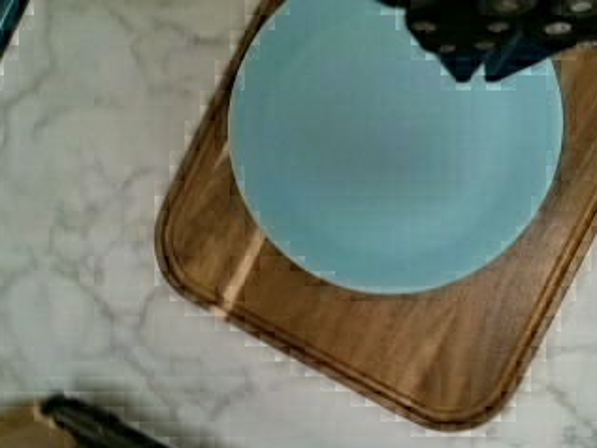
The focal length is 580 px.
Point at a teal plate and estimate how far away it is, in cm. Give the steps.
Location: (394, 162)
Endpoints: (233, 100), (536, 206)
Size in pixels = √((536 − 233)² + (206 − 100)²) = 321 px
Physical size ≈ 24.6 cm
Depth = focal length × physical size / size in pixels = 580 × 24.6 / 321 = 44.4 cm
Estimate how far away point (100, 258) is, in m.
0.50
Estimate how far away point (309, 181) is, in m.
0.46
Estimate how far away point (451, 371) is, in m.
0.45
